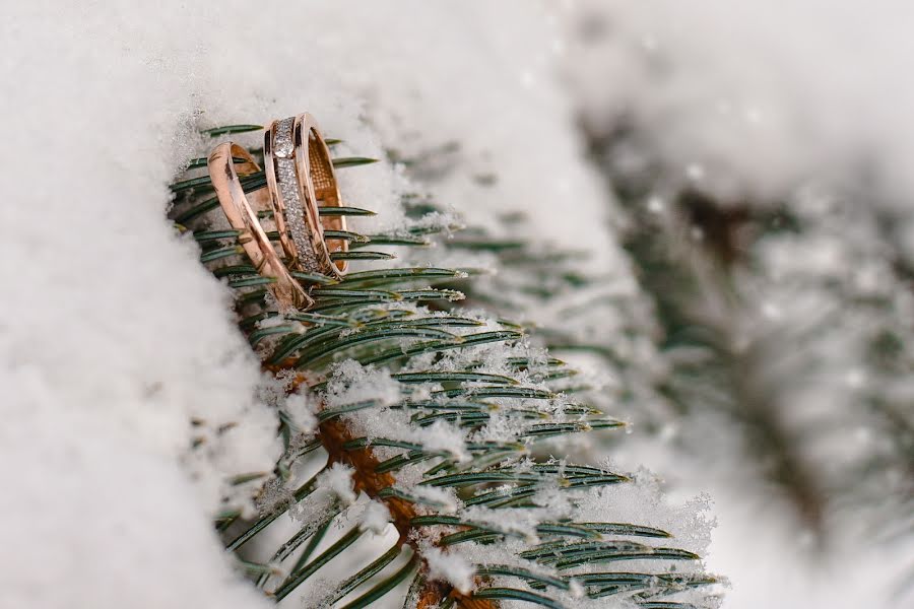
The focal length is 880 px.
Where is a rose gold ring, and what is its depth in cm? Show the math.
Pixel: (304, 194)
Edges: (287, 119), (322, 273)
Apparent size = sqrt((322 - 287)^2 + (273 - 119)^2) = 158 px
True size: about 2.1 cm
Distance = focal length * true size / apparent size = 880 * 2.1 / 158 = 11.7 cm
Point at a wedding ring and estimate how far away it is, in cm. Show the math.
Pixel: (250, 221)
Edges: (217, 146), (290, 307)
Apparent size = sqrt((290 - 217)^2 + (307 - 146)^2) = 177 px
True size: about 2.1 cm
Distance = focal length * true size / apparent size = 880 * 2.1 / 177 = 10.4 cm
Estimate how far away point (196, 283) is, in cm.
10.0
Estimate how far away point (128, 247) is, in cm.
9.6
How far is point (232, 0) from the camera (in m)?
0.12
